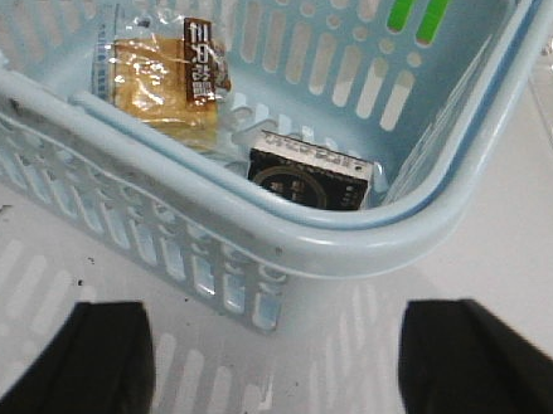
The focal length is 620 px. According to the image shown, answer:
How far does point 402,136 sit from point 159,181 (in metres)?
0.252

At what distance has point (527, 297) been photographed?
41.0cm

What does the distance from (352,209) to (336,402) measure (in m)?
0.112

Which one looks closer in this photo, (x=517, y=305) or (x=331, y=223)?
(x=331, y=223)

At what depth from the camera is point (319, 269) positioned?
0.208 meters

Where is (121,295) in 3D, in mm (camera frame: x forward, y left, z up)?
(380, 95, -54)

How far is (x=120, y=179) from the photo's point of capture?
0.730ft

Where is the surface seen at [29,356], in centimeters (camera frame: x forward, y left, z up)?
(35.5, 14.0, -8.5)

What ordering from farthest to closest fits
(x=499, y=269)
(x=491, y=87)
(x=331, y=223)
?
(x=499, y=269) → (x=491, y=87) → (x=331, y=223)

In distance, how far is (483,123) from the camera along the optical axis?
0.770 feet

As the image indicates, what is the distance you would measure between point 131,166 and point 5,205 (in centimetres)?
23.0

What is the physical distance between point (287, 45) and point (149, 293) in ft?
0.623

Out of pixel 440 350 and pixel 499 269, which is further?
pixel 499 269

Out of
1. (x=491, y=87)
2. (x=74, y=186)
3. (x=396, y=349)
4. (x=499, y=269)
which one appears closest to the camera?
(x=491, y=87)

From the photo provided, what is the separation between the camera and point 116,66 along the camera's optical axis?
1.318 feet

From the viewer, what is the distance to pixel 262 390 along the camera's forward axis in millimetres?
360

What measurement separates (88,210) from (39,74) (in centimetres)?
14.3

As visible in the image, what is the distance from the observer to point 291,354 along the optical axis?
372 millimetres

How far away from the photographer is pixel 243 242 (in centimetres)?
20.9

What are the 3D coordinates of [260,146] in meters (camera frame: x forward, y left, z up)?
(0.371, 0.010, 0.036)

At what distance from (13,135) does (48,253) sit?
0.332 ft

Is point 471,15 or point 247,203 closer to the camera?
point 247,203

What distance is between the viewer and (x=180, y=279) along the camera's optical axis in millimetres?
366
